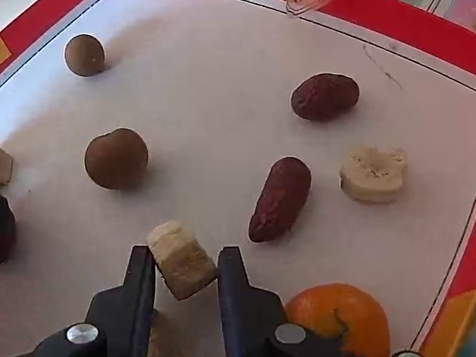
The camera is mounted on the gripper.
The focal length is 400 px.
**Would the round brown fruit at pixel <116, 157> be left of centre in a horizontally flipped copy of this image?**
no

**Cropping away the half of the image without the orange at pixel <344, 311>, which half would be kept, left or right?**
right

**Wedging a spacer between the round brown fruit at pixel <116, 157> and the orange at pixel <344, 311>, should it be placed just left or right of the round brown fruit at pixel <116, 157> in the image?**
right

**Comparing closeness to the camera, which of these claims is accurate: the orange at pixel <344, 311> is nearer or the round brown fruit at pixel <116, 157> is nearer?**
the orange is nearer

